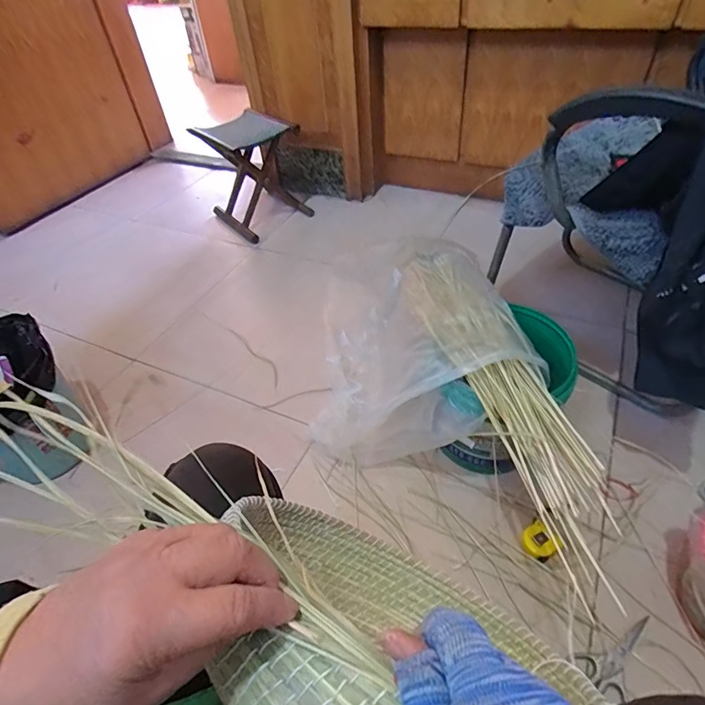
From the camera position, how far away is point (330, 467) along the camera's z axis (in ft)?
3.217

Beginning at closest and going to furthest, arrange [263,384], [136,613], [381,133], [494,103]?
[136,613]
[263,384]
[494,103]
[381,133]

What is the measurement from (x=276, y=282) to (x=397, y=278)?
21.88 inches

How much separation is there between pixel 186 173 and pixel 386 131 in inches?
42.34

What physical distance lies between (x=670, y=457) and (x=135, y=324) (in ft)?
4.770

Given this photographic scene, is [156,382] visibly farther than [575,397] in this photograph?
Yes

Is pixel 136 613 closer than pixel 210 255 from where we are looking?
Yes

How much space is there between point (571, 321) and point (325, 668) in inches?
47.78

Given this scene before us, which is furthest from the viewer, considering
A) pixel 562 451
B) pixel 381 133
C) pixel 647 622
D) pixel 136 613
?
pixel 381 133

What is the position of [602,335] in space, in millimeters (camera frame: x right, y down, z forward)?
(676, -46, 1214)

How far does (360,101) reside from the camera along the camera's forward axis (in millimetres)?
1651

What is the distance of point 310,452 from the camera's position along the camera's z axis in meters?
1.010

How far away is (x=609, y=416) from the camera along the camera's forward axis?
3.306 feet

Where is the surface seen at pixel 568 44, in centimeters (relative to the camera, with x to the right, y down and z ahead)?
(63.6, -90.5, 132.1)

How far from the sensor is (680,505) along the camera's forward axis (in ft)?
2.784

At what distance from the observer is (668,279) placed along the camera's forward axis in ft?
2.280

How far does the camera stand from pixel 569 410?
3.280 ft

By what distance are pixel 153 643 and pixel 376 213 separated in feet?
5.851

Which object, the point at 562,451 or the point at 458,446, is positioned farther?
the point at 458,446

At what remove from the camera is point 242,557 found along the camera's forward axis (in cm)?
22.2

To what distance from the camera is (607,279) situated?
4.628 ft

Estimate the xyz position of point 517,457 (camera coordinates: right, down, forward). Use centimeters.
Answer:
(24.2, 15.3, 65.9)

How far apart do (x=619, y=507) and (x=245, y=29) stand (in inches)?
74.33
